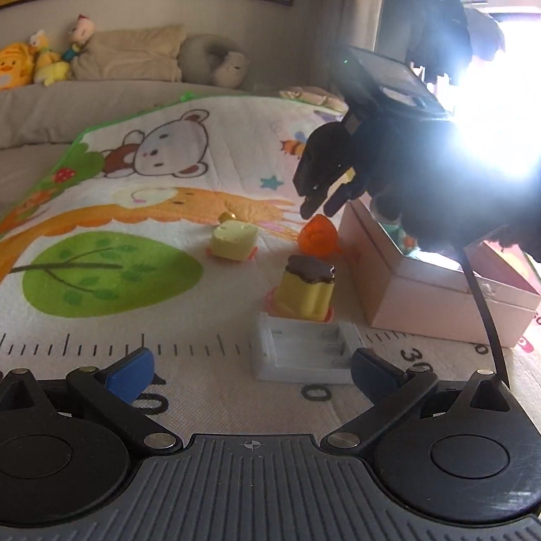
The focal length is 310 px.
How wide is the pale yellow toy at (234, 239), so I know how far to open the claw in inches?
1.6

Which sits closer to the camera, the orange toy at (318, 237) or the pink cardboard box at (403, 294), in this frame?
pink cardboard box

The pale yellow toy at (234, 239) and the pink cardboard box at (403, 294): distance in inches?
6.1

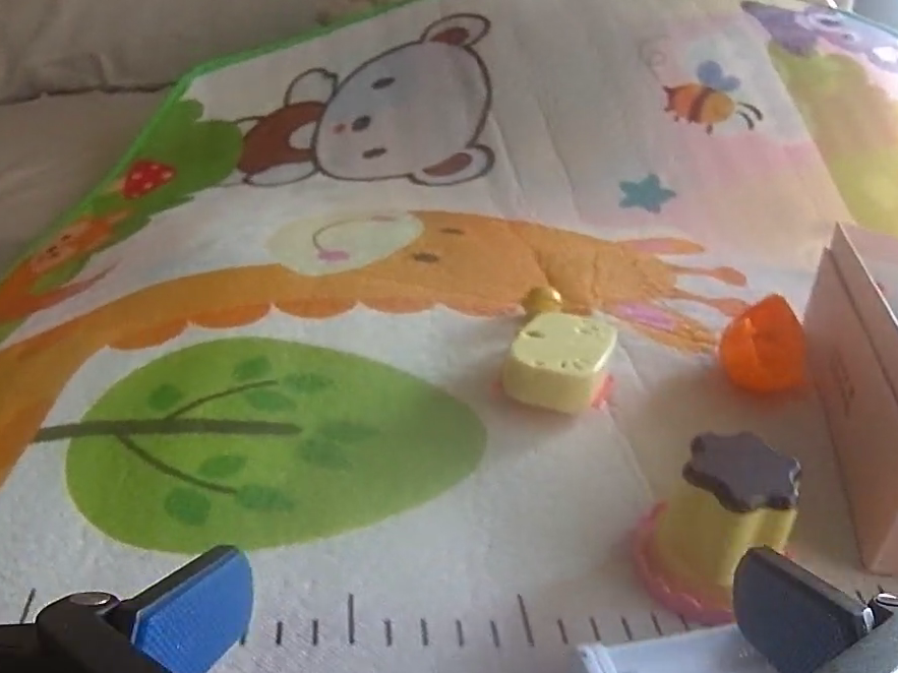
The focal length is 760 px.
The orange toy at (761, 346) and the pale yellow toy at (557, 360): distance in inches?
4.3

